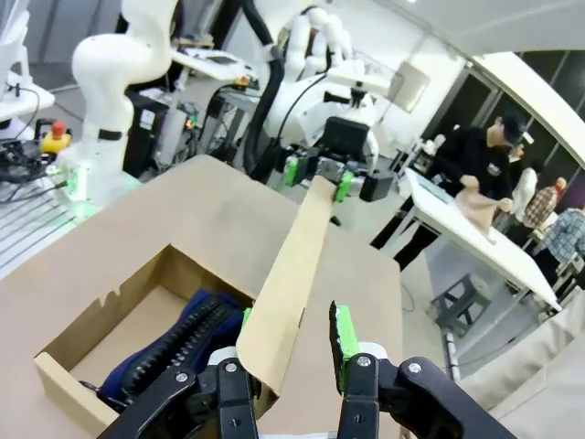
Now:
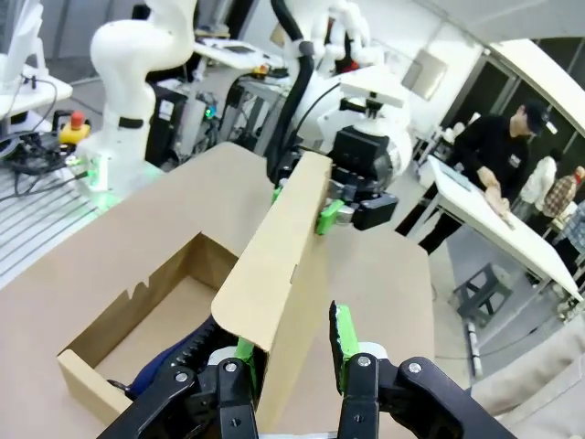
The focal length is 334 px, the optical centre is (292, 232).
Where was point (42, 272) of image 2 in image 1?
[21, 279]
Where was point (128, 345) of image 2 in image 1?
[101, 351]
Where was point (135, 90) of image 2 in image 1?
[114, 102]
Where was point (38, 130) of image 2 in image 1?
[21, 138]
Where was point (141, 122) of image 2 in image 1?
[119, 134]
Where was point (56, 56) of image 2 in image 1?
[41, 61]
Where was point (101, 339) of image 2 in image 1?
[74, 344]
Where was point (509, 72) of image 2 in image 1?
[491, 85]
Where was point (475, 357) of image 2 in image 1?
[454, 366]
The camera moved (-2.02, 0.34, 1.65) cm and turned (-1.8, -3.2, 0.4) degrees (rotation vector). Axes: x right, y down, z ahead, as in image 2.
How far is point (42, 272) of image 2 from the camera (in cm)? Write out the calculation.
Same point in image 1: (21, 279)
Lens distortion: too large to triangulate
Estimated depth ~ 34.2 cm
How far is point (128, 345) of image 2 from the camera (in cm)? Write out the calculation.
Same point in image 1: (101, 351)
Lens distortion: too large to triangulate
Estimated depth ~ 33.4 cm
